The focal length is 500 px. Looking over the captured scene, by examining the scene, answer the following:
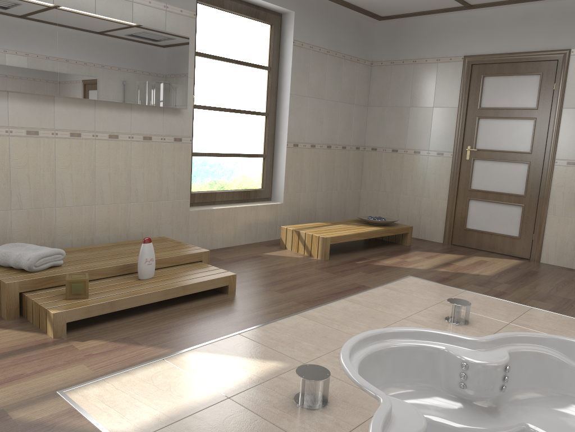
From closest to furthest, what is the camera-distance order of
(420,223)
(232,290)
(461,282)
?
(232,290)
(461,282)
(420,223)

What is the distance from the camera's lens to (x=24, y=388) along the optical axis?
6.89ft

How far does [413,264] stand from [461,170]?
156 cm

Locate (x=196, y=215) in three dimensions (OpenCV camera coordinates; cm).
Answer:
(-85, 0, 463)

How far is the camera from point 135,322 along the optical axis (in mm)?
2903

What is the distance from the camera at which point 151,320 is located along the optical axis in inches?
116

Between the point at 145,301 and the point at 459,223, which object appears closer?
the point at 145,301

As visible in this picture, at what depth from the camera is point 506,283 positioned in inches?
168

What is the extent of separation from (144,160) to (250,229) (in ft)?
4.74

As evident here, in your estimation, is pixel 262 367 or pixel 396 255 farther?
pixel 396 255

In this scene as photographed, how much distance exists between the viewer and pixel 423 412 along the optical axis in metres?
2.87

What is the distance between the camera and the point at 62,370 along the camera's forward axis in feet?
7.48

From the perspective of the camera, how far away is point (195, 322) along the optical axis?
2.96m

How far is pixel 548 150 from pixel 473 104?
3.12 feet

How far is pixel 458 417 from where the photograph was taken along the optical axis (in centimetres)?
283

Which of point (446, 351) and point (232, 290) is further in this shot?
point (232, 290)

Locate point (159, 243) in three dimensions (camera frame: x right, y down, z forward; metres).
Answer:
(-1.02, 0.22, 3.96)

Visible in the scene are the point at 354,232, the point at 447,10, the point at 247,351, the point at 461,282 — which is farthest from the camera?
the point at 447,10

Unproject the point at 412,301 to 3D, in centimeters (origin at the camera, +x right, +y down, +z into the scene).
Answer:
(90, 62, 360)

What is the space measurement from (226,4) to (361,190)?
2955 mm

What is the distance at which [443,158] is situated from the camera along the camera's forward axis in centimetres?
579

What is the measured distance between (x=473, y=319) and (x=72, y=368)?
2.45m

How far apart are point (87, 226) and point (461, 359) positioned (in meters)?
2.84
